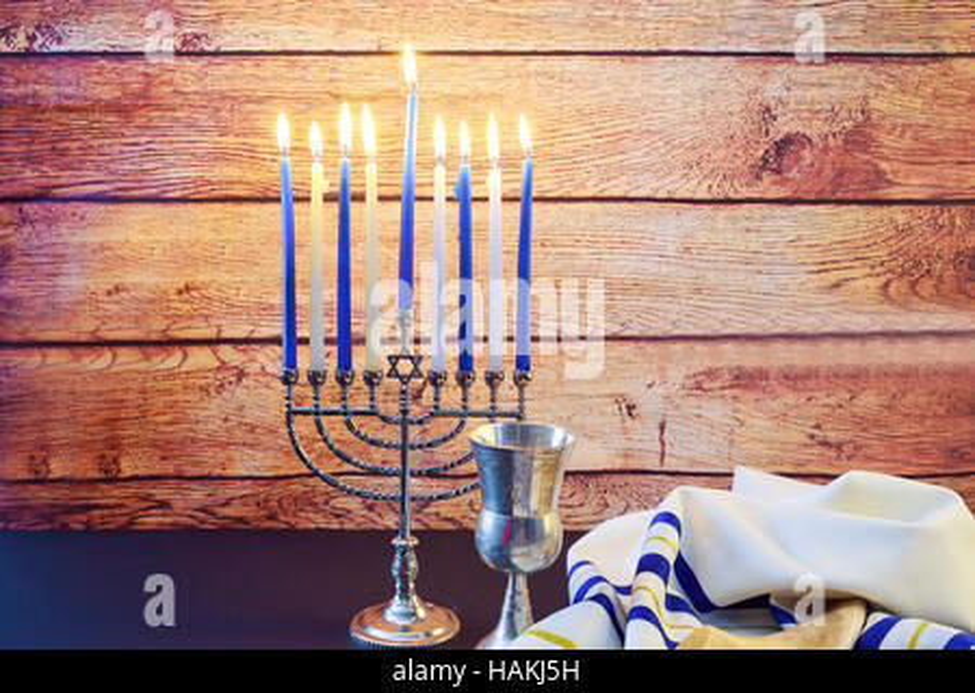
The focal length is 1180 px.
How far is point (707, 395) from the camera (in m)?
0.971
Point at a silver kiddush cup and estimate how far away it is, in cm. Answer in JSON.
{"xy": [518, 512], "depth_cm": 68.9}
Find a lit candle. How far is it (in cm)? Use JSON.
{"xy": [408, 204], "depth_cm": 74.6}
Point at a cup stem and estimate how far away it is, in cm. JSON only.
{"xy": [512, 613], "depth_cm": 71.9}
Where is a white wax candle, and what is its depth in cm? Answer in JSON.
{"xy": [371, 243], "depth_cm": 76.9}
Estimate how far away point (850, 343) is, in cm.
97.0
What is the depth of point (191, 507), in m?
0.971
